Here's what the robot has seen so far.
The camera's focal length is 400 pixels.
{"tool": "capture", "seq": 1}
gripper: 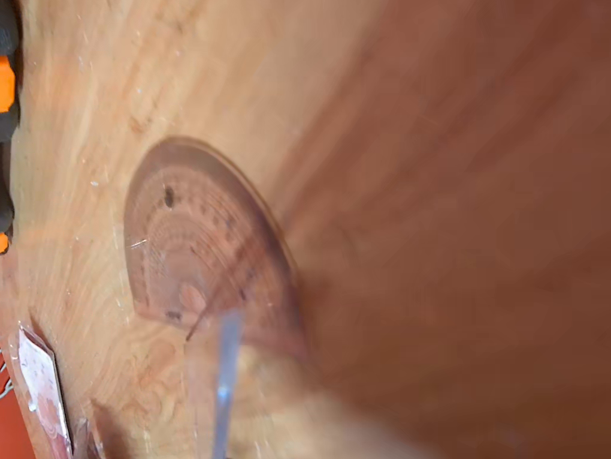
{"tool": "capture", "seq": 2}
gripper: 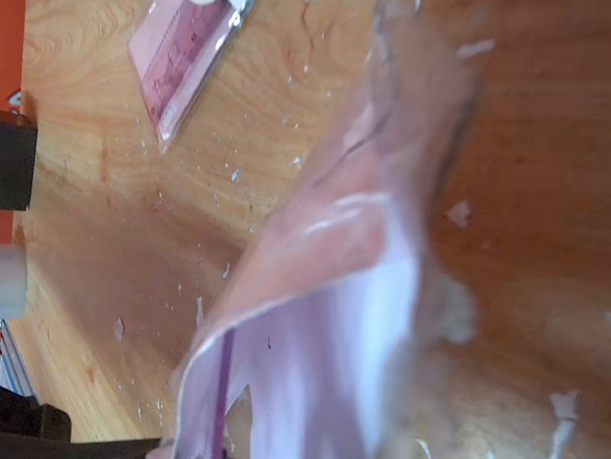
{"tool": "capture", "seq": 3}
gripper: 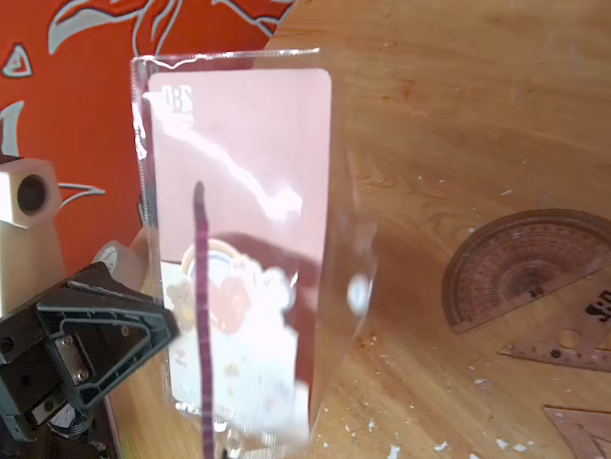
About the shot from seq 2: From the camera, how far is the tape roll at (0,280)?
It's 0.43 m away.
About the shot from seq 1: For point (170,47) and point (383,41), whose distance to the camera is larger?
The more distant is point (170,47).
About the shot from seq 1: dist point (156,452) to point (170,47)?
Somewhere around 0.17 m.
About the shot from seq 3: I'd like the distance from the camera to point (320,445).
0.30 m, roughly.
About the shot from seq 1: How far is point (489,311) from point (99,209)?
Roughly 0.16 m in a straight line.
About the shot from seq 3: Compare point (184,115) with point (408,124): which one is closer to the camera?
Point (184,115).
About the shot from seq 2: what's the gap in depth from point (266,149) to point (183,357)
Point (183,357) is farther by 0.03 m.
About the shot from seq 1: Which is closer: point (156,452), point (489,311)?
Looks like point (489,311).
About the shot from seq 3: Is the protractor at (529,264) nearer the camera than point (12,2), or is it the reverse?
The protractor at (529,264) is nearer the lens.
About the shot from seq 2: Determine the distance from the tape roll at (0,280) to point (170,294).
Roughly 0.37 m in a straight line.
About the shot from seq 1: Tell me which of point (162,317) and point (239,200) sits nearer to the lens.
Point (239,200) is in front.
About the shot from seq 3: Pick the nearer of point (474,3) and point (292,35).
That would be point (474,3).
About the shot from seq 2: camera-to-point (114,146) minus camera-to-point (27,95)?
Close to -0.17 m.
